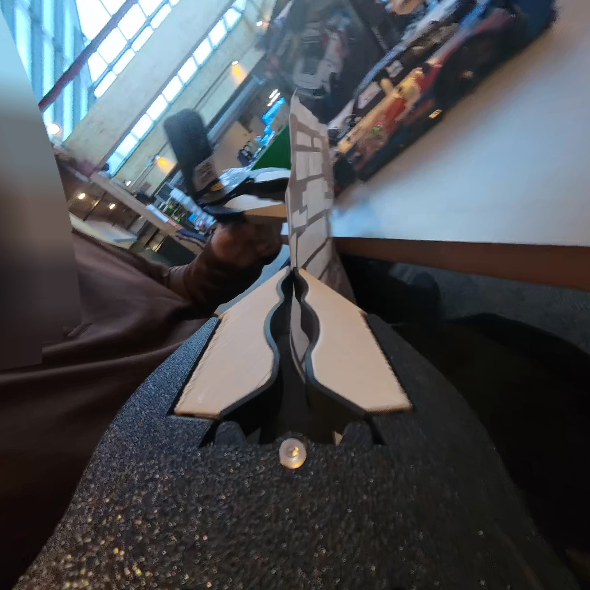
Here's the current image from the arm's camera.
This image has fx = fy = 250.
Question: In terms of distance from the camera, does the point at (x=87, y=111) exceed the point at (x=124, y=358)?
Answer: yes

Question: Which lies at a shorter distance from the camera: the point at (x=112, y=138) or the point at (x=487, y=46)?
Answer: the point at (x=487, y=46)

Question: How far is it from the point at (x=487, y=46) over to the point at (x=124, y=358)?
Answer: 44.6 cm

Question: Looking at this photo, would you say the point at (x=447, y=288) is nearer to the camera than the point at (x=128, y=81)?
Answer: yes

